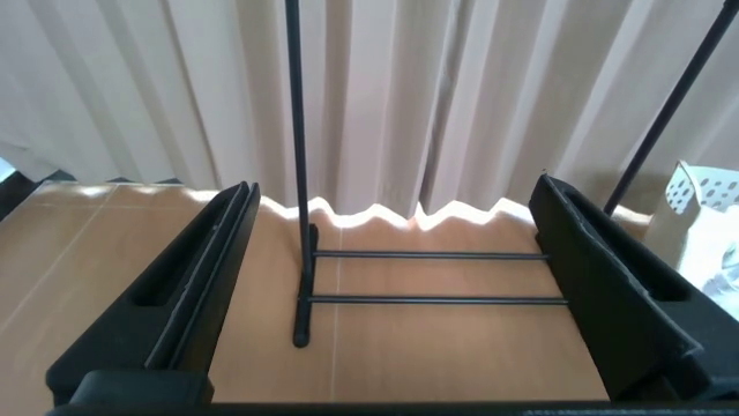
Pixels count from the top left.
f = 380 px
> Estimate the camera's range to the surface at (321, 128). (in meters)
1.057 meters.
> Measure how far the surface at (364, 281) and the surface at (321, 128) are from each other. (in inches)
17.7 inches.
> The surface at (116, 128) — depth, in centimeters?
113.6 centimeters.
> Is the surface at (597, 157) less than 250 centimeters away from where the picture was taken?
Yep.
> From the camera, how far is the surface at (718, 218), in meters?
0.795 meters.
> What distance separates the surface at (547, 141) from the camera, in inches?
44.3 inches.
